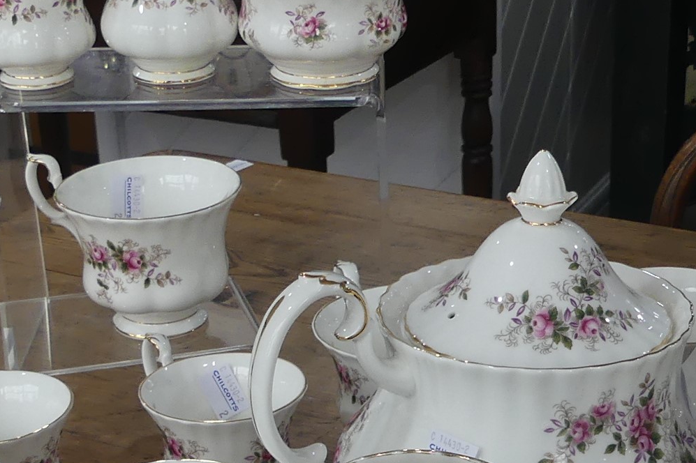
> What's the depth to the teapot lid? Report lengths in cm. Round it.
76
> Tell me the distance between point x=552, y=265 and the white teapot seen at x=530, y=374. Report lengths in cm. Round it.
4
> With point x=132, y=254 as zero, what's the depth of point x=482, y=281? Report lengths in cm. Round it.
-22
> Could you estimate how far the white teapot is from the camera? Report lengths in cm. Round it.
75
